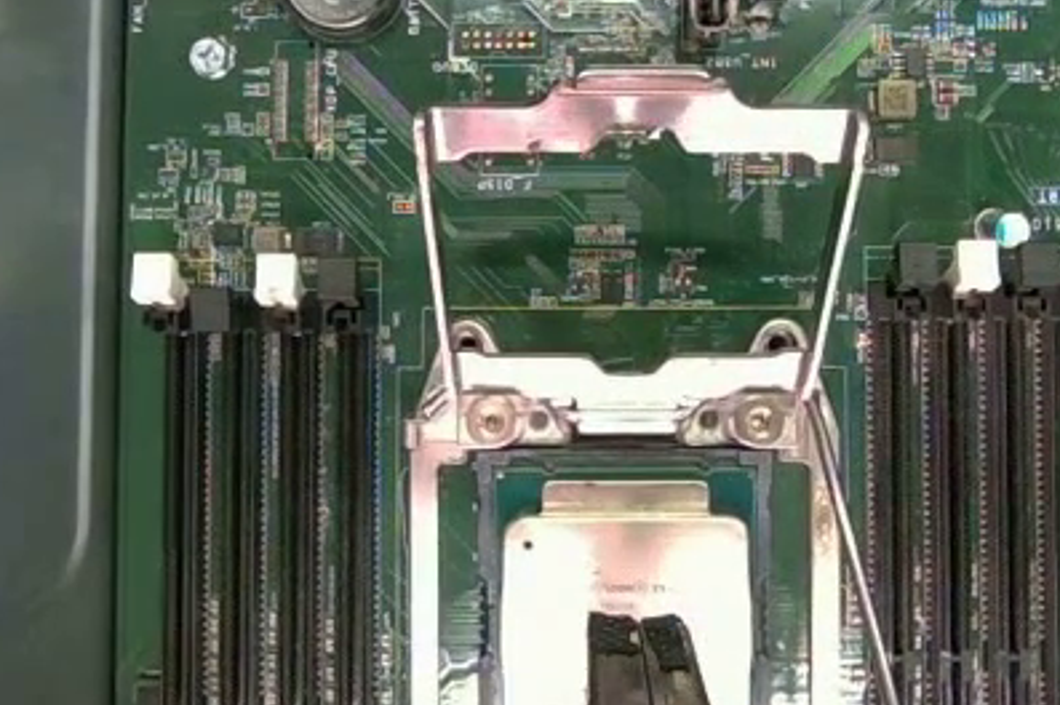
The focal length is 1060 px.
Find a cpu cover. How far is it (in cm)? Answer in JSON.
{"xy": [636, 118], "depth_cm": 14.0}
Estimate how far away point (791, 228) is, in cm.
19.0
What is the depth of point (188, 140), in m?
0.19
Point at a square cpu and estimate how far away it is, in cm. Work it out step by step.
Pixel: (623, 559)
Endpoints: (500, 602), (751, 602)
Apparent span = 751 - 500 = 251 px
Physical span ≈ 4.3 cm
Depth = focal length × physical span / apparent span = 1060 × 4.3 / 251 = 18.2 cm
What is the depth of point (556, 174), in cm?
19.1
